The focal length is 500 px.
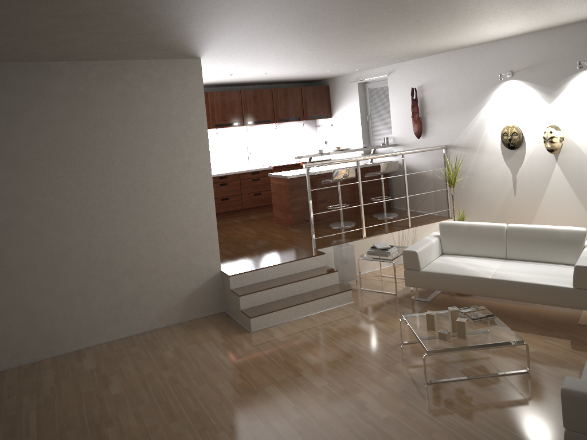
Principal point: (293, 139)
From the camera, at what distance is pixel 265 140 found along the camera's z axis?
32.1 ft

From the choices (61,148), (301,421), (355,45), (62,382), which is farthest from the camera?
(355,45)

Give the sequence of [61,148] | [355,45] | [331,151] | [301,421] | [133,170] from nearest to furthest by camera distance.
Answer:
[301,421] → [61,148] → [133,170] → [355,45] → [331,151]

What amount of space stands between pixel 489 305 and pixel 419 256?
0.83 meters

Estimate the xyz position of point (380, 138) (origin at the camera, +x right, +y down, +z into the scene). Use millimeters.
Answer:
(1517, -24, 8713)

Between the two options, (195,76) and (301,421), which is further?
(195,76)

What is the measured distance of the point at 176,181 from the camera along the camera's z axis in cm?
535

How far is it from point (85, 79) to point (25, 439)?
3.05 metres

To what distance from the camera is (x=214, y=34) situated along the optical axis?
4.15 metres

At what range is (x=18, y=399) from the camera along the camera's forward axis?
13.2ft

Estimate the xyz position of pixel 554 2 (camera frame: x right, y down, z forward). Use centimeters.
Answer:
(214, -113, 412)

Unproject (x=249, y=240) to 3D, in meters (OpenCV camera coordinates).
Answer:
(-0.60, 1.39, 6.89)

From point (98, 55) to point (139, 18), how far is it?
151 centimetres

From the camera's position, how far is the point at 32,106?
15.5ft

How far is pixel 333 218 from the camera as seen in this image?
25.5 feet

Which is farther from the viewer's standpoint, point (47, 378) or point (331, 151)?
point (331, 151)

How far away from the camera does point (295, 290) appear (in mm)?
5437

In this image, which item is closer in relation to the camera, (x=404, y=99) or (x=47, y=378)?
(x=47, y=378)

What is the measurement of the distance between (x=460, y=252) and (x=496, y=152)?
1598 mm

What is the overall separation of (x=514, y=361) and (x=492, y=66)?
3.69 metres

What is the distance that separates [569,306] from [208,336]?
10.9ft

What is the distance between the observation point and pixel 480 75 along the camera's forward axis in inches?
257

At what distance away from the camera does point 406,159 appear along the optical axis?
7950 millimetres
